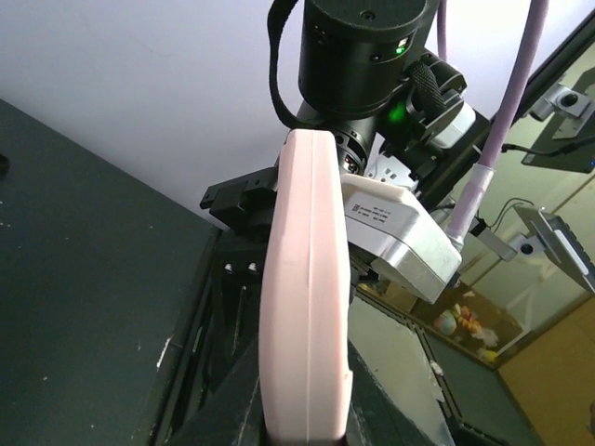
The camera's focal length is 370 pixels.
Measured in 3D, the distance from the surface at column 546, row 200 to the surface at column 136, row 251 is 294 cm.
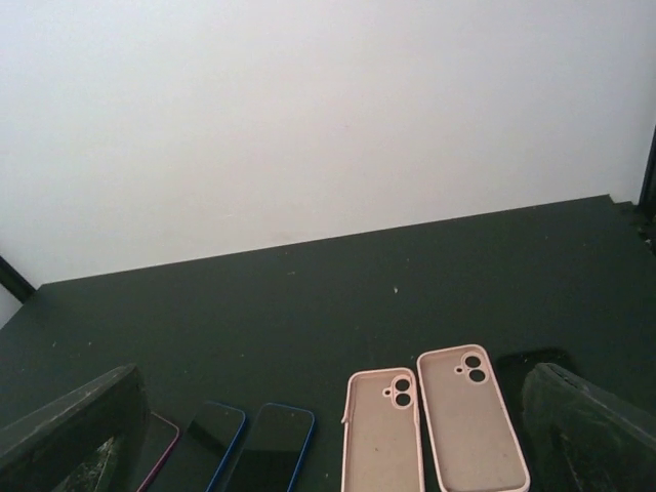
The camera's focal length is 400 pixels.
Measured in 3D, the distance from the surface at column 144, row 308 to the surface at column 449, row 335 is 52 cm.
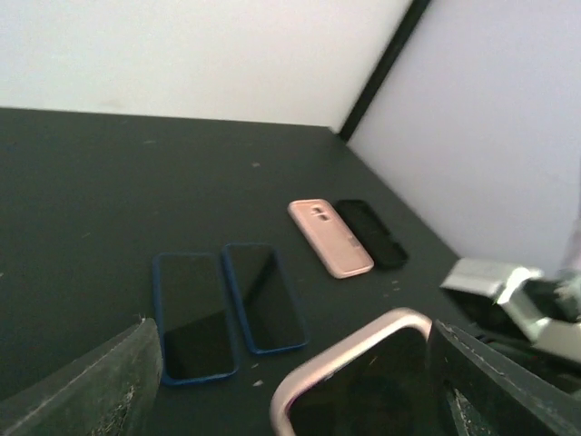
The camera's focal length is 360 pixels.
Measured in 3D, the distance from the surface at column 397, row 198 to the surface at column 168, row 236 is 50 cm.
